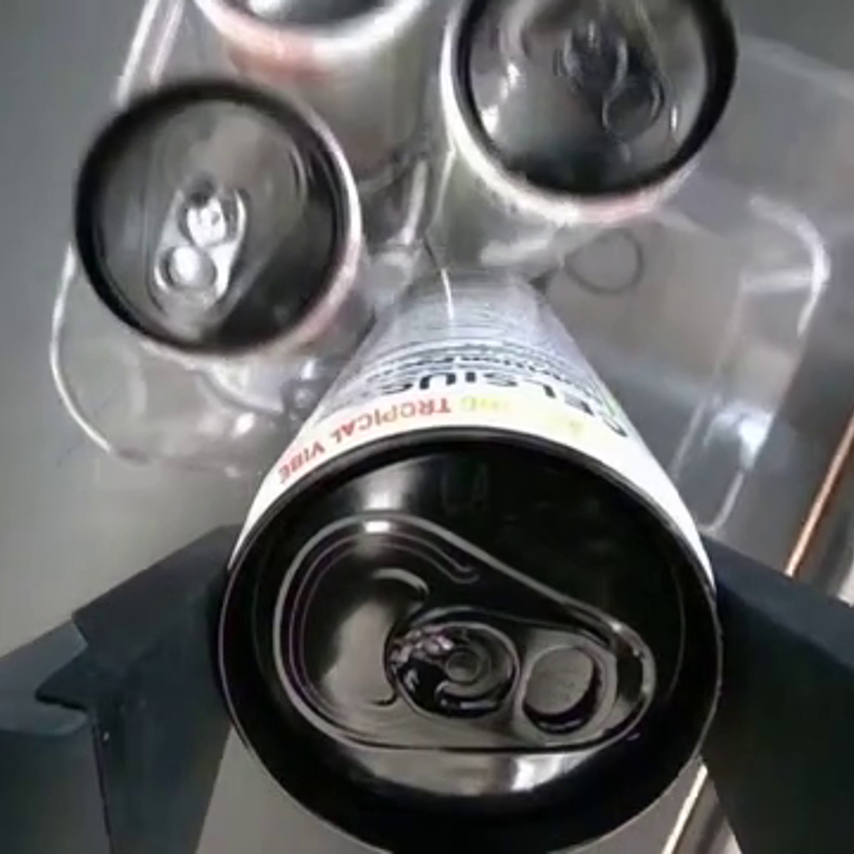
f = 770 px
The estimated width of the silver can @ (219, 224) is 0.056 meters.
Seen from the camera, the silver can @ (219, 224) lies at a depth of 0.153 meters.
